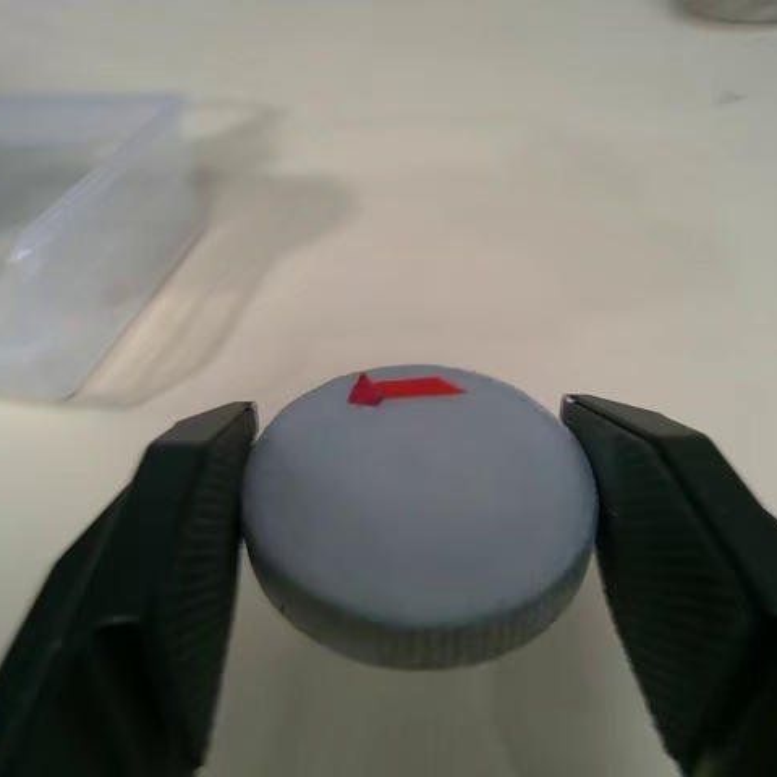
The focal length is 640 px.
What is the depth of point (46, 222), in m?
0.16
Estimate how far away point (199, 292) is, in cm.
22.5
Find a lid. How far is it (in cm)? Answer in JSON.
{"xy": [418, 509], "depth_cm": 8.0}
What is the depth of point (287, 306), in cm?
21.5
